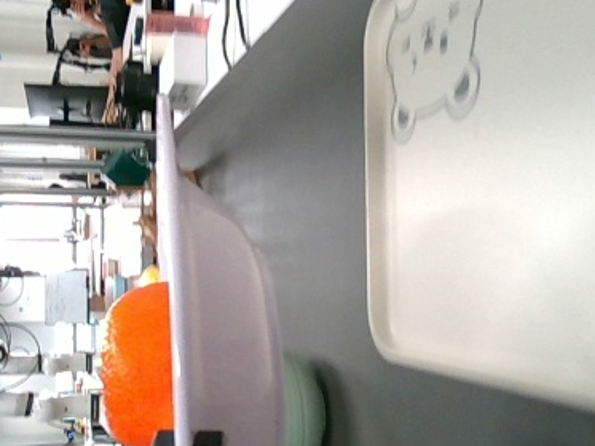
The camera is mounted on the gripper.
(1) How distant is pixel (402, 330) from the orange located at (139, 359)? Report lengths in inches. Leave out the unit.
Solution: 11.4
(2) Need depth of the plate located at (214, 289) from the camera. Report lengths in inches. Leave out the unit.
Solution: 6.7
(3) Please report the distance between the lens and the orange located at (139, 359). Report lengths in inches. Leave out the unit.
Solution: 7.5
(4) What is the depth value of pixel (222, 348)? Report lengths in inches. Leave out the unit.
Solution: 6.5
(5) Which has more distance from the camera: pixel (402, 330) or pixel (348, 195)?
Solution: pixel (348, 195)
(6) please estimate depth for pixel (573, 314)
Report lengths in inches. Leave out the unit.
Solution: 11.9
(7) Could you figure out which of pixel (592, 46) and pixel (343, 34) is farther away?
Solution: pixel (343, 34)
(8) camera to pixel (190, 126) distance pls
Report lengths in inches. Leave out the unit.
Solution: 48.3
